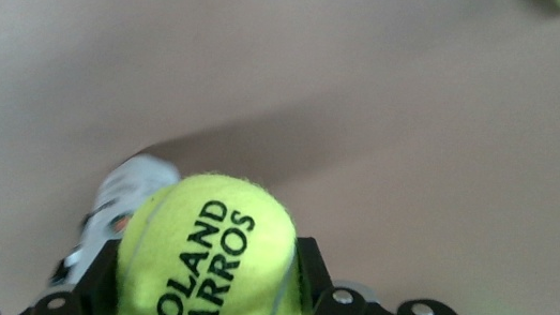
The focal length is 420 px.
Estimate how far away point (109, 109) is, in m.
0.369
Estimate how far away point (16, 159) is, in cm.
38.3
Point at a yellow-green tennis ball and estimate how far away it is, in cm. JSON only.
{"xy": [208, 279], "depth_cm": 11.6}
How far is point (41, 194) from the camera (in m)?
0.398
